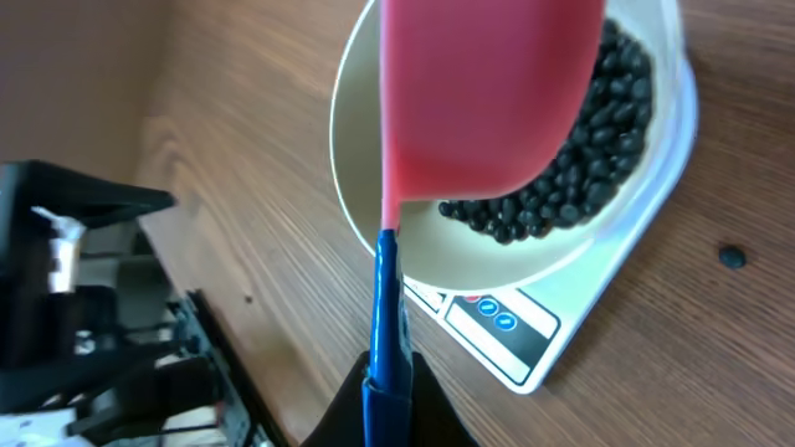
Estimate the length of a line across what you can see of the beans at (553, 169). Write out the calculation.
Real size ≈ 10.8 cm
Edge pixels: (492, 238), (651, 62)
Size in pixels = √((651 − 492)² + (238 − 62)²) = 237 px
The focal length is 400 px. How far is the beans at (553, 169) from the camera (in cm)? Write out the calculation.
Depth = focal length × real size / size in pixels = 400 × 10.8 / 237 = 18.2 cm
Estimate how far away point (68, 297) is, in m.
0.26
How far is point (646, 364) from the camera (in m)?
0.22
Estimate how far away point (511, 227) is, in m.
0.22
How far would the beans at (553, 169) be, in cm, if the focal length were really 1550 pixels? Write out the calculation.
Depth = focal length × real size / size in pixels = 1550 × 10.8 / 237 = 70.6 cm
